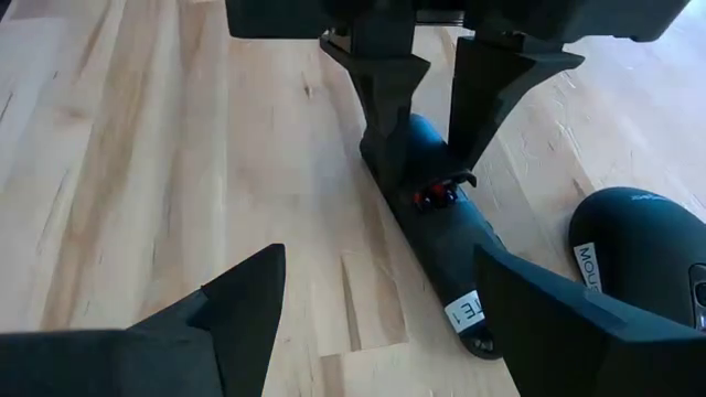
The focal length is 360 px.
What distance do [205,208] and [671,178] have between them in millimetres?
277

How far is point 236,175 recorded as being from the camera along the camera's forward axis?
21.6 centimetres

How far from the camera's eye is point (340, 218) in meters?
0.201

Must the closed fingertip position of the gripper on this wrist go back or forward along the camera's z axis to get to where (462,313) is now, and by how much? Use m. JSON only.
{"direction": "forward", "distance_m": 0.049}

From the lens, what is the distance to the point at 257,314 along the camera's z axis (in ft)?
0.267

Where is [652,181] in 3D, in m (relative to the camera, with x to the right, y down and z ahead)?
(0.180, -0.011, 0.213)

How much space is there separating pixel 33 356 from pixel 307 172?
185 millimetres

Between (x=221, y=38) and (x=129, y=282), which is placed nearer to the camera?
(x=129, y=282)

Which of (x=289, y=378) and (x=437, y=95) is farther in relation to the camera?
(x=437, y=95)

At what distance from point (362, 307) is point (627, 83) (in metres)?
0.249

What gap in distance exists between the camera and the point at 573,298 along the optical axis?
70mm

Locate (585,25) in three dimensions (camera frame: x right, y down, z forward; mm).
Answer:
(60, -45, 91)

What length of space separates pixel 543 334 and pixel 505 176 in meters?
0.157

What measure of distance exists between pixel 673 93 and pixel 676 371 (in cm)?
29.1

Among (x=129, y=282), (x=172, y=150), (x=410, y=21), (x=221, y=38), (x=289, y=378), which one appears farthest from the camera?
(x=221, y=38)

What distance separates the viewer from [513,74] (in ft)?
0.485

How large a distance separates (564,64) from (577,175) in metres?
0.095

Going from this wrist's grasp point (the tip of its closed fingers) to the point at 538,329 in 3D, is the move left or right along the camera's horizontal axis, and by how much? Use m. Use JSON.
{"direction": "right", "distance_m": 0.029}

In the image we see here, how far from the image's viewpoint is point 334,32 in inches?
5.03

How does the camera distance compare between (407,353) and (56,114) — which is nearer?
(407,353)

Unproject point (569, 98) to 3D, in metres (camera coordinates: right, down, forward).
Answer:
(0.151, -0.070, 0.248)

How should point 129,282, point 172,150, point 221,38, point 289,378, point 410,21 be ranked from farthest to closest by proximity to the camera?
1. point 221,38
2. point 172,150
3. point 129,282
4. point 289,378
5. point 410,21

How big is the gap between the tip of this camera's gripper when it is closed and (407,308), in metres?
0.078

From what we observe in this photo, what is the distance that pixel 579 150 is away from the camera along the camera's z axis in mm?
225

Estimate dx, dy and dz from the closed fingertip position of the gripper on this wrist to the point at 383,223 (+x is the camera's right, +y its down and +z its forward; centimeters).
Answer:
(0.6, -0.5, 9.1)

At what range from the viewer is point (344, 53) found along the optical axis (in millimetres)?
129

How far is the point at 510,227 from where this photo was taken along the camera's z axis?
19.8 cm
